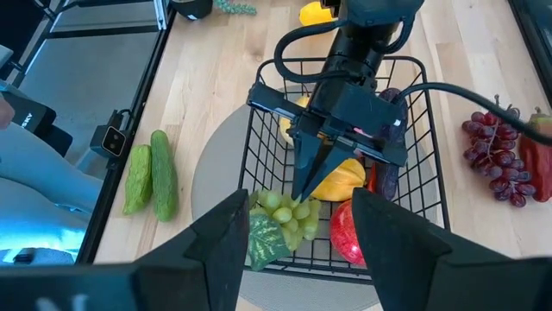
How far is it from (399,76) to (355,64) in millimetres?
285

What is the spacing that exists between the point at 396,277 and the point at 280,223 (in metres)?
0.228

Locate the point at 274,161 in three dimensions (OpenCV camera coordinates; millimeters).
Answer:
(1, 10, 459)

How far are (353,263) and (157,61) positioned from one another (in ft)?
1.842

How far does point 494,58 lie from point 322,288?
1.624ft

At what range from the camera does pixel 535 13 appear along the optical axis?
505mm

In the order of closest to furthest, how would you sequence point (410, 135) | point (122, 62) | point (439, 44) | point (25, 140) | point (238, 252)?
1. point (238, 252)
2. point (410, 135)
3. point (439, 44)
4. point (25, 140)
5. point (122, 62)

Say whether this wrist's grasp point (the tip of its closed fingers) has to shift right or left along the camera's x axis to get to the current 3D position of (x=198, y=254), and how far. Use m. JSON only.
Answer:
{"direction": "left", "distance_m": 0.026}

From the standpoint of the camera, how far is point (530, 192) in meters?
0.369

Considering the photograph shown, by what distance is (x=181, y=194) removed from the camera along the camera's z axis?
46.0cm

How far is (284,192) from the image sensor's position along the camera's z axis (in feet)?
1.429

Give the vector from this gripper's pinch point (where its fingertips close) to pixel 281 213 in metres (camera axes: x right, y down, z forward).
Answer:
(-0.002, 0.043, 0.187)

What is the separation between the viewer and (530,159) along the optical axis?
0.391m

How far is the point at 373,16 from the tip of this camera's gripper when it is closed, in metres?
0.197

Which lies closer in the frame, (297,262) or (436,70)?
(297,262)

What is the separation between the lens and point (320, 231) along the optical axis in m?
0.402

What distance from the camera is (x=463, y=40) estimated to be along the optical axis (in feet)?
1.702

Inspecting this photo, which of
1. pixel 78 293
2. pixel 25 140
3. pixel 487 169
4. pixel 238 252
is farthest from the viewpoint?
pixel 25 140

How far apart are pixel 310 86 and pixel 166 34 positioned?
38.1 centimetres

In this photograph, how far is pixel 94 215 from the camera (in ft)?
1.523

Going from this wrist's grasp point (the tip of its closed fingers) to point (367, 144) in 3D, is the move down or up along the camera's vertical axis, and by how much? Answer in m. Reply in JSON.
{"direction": "up", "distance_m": 0.031}

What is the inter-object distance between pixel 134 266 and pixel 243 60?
581mm

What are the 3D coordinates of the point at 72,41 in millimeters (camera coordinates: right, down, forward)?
(-1452, -824, 1987)

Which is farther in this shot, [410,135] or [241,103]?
[241,103]

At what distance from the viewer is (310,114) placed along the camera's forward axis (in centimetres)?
28.6

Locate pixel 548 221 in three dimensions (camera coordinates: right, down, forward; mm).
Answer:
(367, 88, 370)

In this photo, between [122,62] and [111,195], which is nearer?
[111,195]
